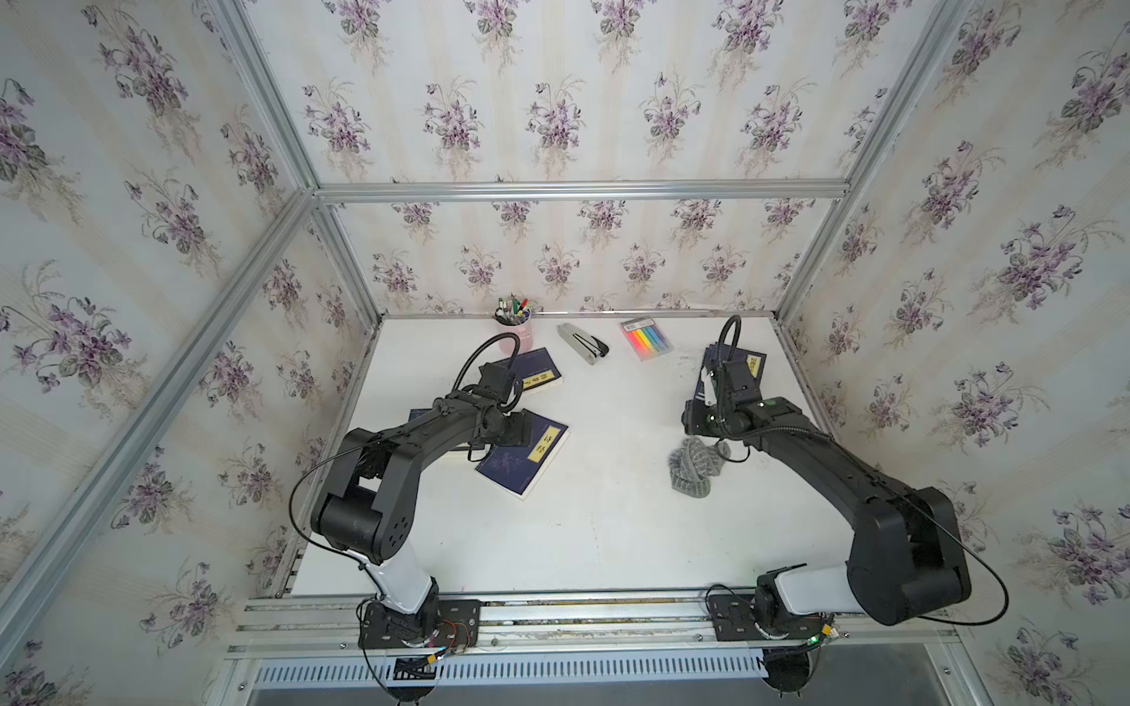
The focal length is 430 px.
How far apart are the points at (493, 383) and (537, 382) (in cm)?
30.4
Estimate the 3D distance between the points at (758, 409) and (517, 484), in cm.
50.2
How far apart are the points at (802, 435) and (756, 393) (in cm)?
13.4
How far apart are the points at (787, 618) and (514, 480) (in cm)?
53.1
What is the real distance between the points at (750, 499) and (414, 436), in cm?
72.5
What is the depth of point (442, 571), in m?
0.86
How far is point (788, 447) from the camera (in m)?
0.57
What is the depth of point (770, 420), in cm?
60.5
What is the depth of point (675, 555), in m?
0.83
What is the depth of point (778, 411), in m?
0.63
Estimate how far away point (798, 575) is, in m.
0.61
